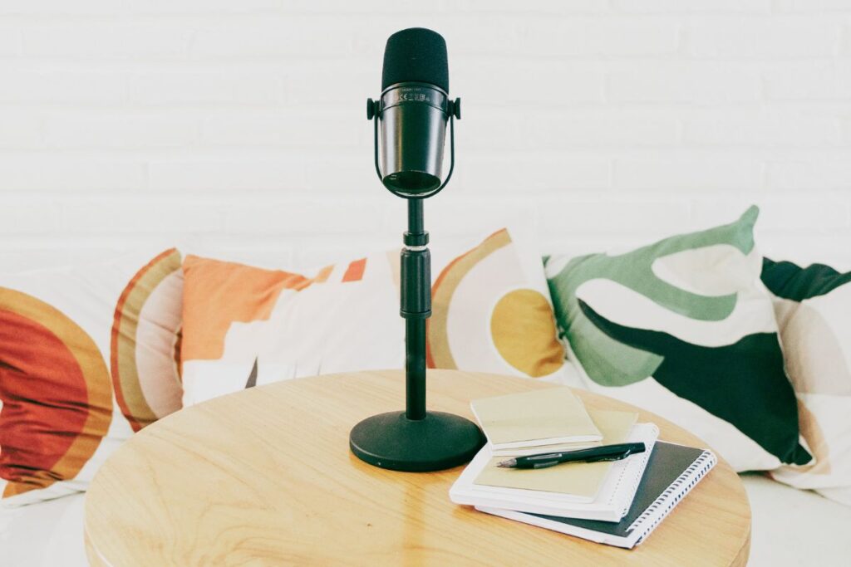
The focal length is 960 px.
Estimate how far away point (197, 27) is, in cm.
161.4
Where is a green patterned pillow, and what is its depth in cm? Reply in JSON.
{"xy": [685, 339], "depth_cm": 139.4}
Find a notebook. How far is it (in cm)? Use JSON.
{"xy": [646, 505], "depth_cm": 81.3}
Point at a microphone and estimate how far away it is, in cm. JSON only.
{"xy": [414, 180], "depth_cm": 90.9}
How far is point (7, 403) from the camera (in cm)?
134.9
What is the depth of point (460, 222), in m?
1.70
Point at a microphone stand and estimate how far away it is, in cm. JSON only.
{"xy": [415, 423], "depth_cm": 96.4}
